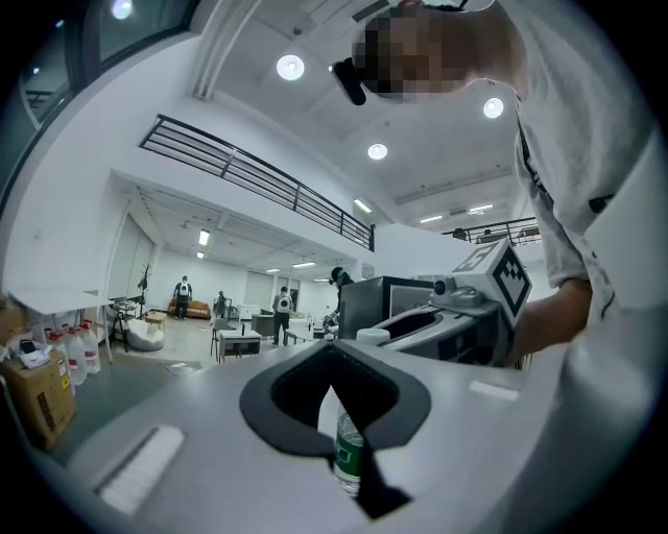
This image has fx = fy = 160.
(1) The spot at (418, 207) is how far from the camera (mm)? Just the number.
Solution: 6766
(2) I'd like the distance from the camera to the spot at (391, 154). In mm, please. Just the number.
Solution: 4494
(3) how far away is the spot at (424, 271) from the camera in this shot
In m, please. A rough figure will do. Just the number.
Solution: 3.96
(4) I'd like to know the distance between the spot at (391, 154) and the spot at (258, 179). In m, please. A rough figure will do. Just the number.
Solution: 4.39
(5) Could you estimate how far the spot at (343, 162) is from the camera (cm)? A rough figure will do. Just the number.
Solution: 476
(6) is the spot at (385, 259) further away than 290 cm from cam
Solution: yes
